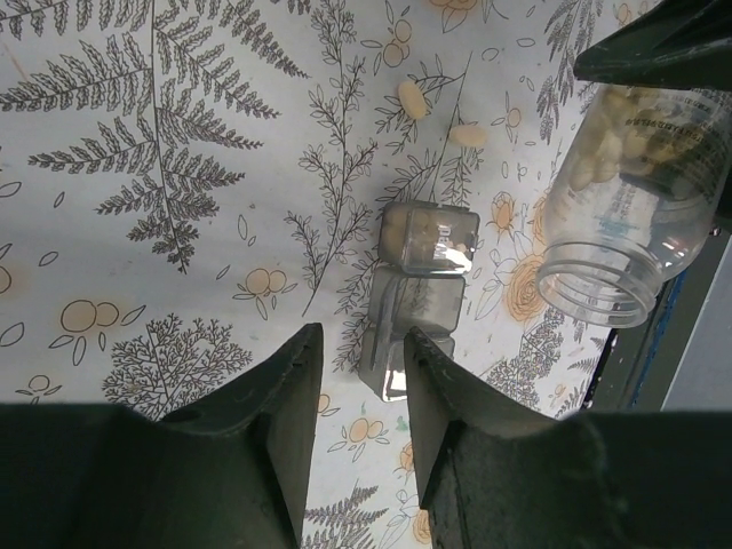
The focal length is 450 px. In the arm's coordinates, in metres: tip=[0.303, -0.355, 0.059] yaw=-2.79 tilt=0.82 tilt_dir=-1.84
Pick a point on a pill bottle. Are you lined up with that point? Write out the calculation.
Pill bottle: at (634, 197)
Spot straight below the gripper: (306, 303)
Gap right in the picture: about 0.070 m
Gap up in the picture: about 0.047 m
Picture right, in the arm's axes = (cos(yaw), sin(yaw)) = (cos(-2.79), sin(-2.79)) = (-0.939, -0.344)
Picture up, in the arm's axes = (-sin(yaw), cos(yaw)) = (0.344, -0.939)
Move = gap right * picture right + gap up * picture up = 0.070 * (-0.939, -0.344) + 0.047 * (0.344, -0.939) = (-0.050, -0.068) m
Goal = tip + move = (0.303, -0.355) + (-0.050, -0.068) = (0.253, -0.423) m
Distance to move = sqrt((-0.050)^2 + (-0.068)^2) = 0.084 m
Lined up (within 0.02 m)? 0.084 >= 0.02, so no
